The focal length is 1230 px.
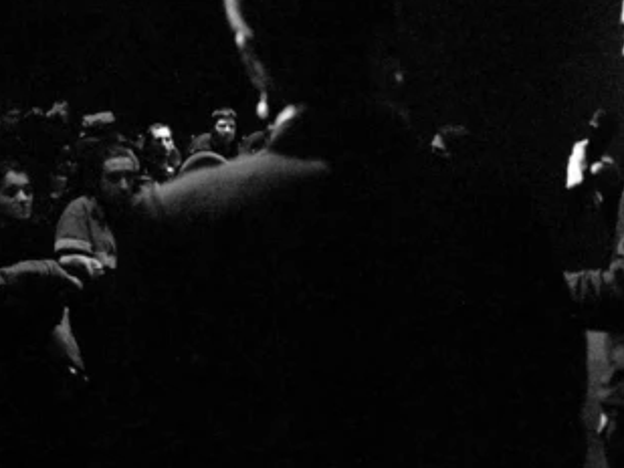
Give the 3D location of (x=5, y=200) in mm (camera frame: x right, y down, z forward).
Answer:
(-1207, -131, 4720)

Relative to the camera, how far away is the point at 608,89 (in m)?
7.46

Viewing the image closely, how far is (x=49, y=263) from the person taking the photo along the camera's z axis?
4142 millimetres

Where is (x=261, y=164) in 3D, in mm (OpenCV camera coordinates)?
(-45, -60, 1059)

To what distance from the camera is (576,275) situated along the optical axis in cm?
199

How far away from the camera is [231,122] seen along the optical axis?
7730 millimetres

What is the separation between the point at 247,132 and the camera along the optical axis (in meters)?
8.38

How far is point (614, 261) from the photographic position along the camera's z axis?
6.56ft

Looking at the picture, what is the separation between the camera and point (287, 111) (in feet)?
3.55

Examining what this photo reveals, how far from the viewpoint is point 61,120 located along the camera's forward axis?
9.51m

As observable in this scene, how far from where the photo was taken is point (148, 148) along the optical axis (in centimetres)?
781
